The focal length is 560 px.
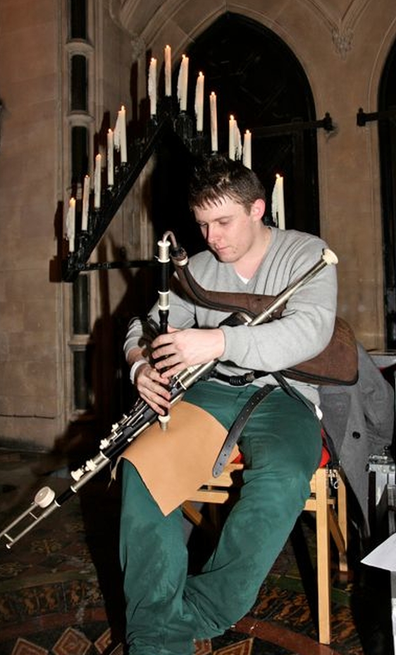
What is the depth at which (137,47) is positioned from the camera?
17.2 feet

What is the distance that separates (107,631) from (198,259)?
1.36m

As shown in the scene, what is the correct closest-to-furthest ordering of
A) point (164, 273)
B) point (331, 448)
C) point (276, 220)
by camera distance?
1. point (164, 273)
2. point (331, 448)
3. point (276, 220)

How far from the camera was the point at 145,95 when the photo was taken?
5.27m

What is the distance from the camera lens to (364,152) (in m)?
4.63

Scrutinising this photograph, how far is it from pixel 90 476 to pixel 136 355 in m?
0.48

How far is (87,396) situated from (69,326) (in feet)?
1.95

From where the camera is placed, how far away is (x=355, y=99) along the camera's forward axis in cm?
468

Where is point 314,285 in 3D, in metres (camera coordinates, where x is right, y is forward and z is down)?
(0.37, 1.80, -0.14)

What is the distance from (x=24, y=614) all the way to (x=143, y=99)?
452cm

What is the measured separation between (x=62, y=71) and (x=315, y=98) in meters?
2.15

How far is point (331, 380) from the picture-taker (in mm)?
1812

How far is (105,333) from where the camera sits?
4663mm

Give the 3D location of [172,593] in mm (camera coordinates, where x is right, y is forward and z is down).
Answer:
(-69, 1524, 722)

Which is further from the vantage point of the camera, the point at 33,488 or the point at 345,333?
the point at 33,488

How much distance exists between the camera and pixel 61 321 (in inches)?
183

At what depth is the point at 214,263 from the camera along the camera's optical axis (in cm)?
211

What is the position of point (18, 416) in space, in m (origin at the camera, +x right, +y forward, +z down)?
(-1.53, 4.77, 0.75)

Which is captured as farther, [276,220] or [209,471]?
[276,220]

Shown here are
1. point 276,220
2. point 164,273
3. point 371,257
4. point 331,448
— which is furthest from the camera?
point 371,257

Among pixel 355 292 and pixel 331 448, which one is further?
pixel 355 292

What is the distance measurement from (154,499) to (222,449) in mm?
286

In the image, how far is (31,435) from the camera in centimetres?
470
